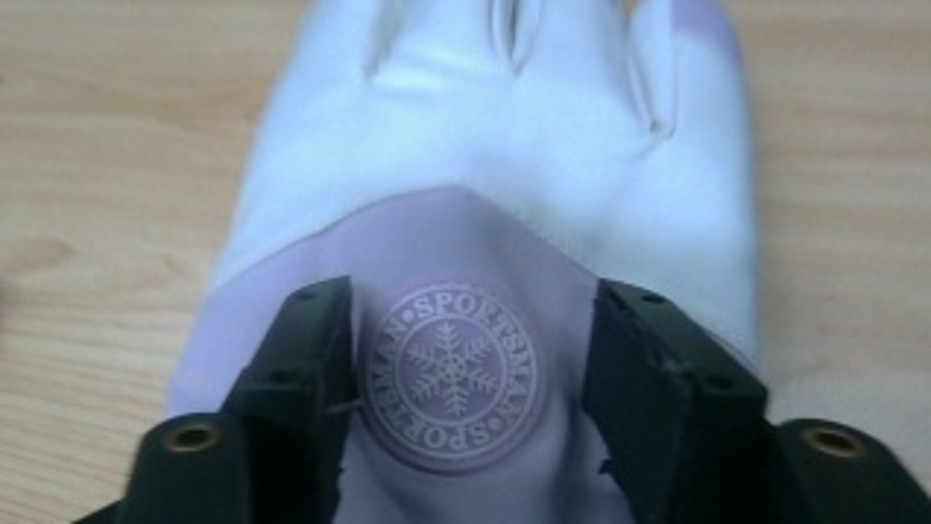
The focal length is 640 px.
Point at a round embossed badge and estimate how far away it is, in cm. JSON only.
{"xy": [449, 382], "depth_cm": 8.8}
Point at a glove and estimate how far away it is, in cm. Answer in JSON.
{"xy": [502, 156], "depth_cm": 12.0}
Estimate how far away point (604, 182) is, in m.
0.116
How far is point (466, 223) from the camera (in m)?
0.095
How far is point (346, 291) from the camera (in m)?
0.094
